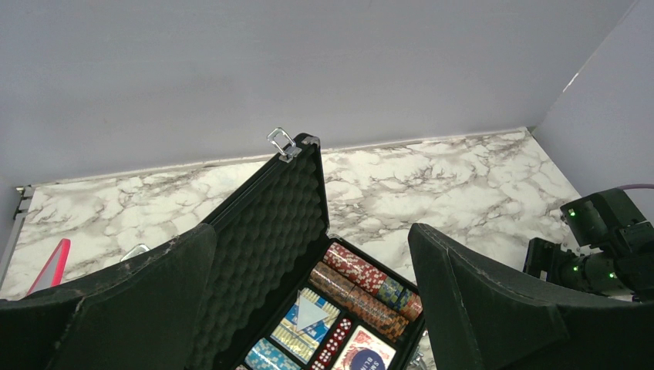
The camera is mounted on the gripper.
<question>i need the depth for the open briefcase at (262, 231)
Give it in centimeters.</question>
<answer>Approximately 42.7 cm.</answer>
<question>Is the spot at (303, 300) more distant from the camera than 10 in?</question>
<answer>Yes.</answer>
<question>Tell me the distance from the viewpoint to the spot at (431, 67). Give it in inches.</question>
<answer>I'd say 25.3 in.</answer>
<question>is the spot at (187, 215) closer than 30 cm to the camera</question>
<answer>No.</answer>
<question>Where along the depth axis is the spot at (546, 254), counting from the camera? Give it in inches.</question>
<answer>20.3 in or so.</answer>
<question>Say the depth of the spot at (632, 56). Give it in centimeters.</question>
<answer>Approximately 65.2 cm.</answer>
